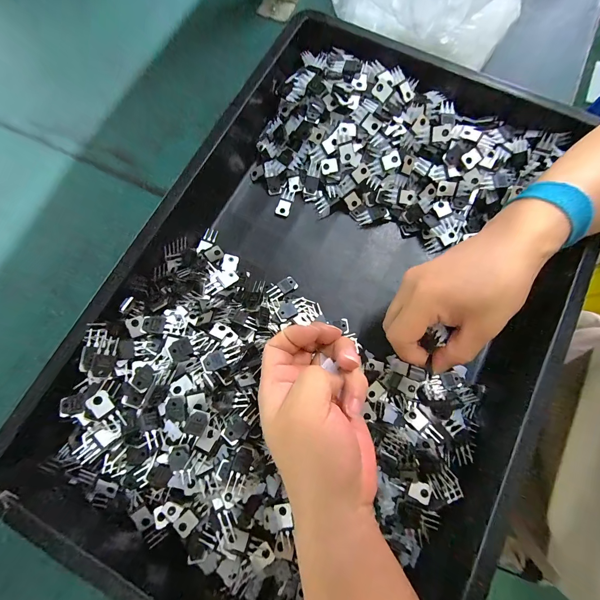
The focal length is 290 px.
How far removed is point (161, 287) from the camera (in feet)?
0.934

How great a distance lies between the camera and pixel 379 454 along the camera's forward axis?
0.813 ft

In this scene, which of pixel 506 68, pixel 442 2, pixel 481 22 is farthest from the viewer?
pixel 506 68

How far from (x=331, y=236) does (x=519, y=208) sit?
0.568 feet

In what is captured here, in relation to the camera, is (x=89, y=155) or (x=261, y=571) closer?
(x=261, y=571)

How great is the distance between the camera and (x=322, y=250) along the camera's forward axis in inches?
12.79

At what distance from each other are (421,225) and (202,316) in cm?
25.9

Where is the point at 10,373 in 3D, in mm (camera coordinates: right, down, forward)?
(-312, 80, 308)

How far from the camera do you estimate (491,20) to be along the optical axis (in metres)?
0.332

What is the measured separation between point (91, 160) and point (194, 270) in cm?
21.7

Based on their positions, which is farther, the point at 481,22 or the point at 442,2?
the point at 481,22

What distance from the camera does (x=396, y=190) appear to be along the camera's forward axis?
31.5cm

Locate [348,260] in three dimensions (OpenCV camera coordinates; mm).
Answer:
(55, -44, 321)

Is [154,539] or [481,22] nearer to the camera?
[154,539]

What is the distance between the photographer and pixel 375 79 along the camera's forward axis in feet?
0.981

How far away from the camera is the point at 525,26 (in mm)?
448

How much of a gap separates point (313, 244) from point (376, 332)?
0.121 meters

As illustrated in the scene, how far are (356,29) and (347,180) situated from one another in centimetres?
16.7

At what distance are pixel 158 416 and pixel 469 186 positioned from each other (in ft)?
1.222

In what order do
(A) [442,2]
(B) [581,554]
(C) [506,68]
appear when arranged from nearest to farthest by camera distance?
(B) [581,554], (A) [442,2], (C) [506,68]

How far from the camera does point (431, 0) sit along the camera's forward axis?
28.7 centimetres

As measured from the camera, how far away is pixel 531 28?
1.482ft

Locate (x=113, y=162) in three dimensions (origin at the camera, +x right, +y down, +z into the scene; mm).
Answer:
(-236, -173, 360)
